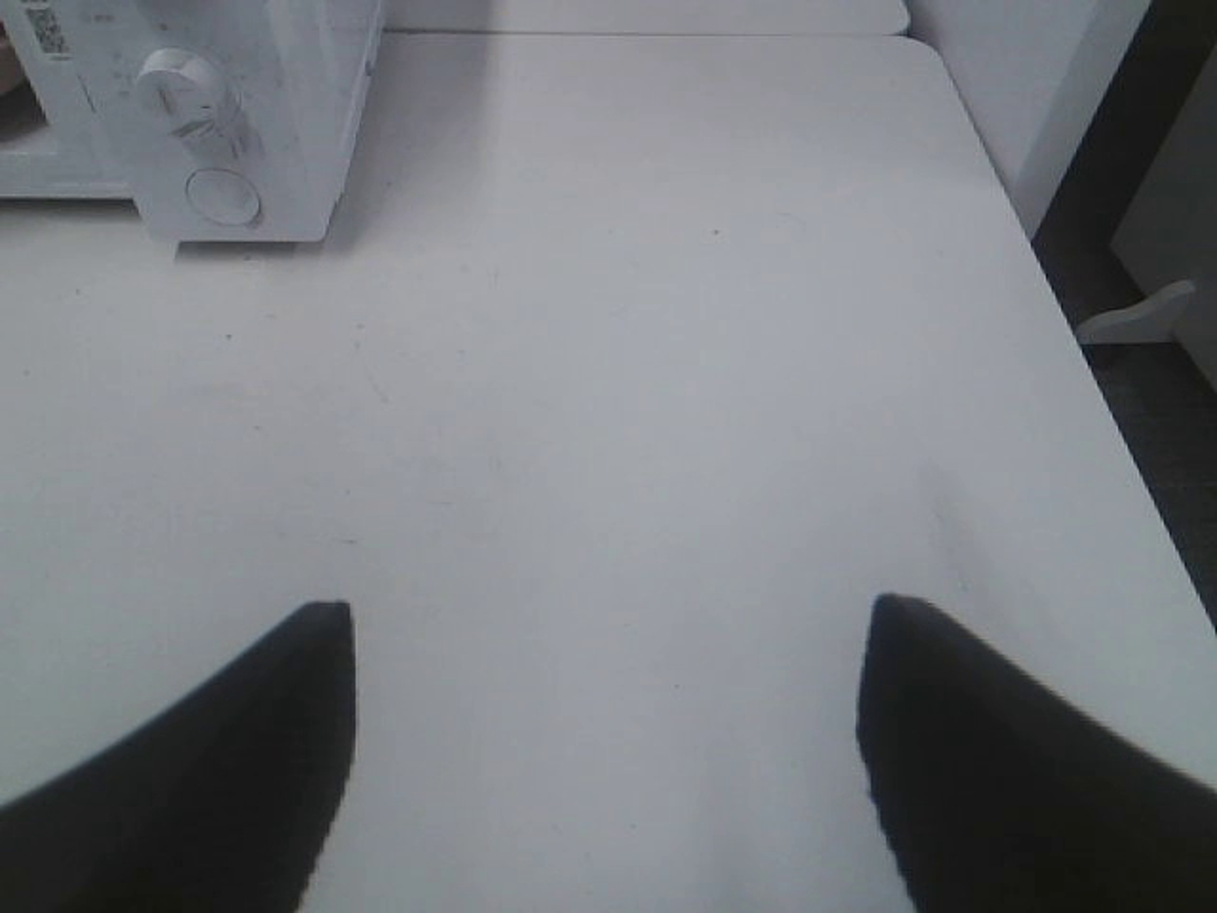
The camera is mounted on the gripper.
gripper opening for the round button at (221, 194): 3.5 centimeters.
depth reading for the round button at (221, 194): 48.9 centimeters.
